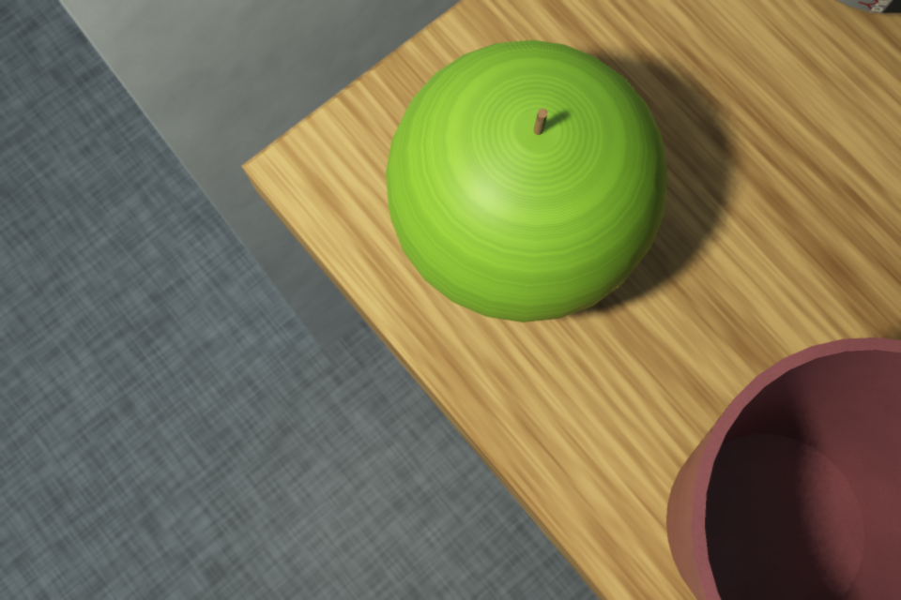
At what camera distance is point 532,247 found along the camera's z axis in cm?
22.8

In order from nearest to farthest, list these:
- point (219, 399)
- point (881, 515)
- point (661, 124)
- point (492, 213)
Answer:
point (492, 213), point (881, 515), point (661, 124), point (219, 399)

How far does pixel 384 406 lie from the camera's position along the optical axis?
110.2cm

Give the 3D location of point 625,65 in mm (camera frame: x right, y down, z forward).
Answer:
(61, -82, 313)

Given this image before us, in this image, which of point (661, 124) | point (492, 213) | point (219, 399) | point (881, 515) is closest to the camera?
point (492, 213)

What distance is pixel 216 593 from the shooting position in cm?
105.0

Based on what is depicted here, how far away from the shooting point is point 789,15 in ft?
1.04

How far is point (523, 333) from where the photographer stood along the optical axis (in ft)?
0.95

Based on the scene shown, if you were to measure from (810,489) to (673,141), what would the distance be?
0.402ft

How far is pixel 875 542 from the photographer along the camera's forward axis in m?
0.27

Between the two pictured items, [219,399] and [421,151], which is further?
[219,399]

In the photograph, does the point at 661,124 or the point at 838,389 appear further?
the point at 661,124

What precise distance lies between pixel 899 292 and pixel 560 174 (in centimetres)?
14.2

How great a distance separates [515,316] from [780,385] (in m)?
0.07

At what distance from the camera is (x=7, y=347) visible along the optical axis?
3.658 feet

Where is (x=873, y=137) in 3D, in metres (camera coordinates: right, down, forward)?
(0.146, -0.056, 0.307)

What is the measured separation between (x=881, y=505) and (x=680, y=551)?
0.07 m

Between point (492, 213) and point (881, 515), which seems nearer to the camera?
point (492, 213)

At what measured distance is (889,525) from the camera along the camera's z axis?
0.860ft

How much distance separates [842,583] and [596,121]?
16.0 centimetres

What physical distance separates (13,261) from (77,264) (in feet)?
0.27

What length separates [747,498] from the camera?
0.28 meters

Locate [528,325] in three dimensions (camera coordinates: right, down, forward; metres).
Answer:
(0.026, 0.008, 0.291)
